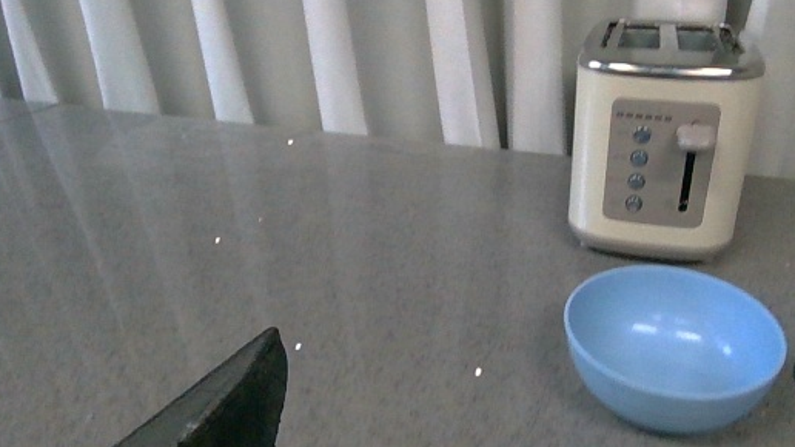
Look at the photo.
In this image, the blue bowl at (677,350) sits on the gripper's right.
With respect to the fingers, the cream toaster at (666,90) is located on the right.
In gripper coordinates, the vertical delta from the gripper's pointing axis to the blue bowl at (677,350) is 21.7 cm down.
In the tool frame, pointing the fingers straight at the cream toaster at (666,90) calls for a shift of 14.3 cm right and 8.4 cm down.
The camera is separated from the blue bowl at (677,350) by 41.9 cm.
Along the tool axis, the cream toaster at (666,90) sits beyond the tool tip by 39.5 cm.
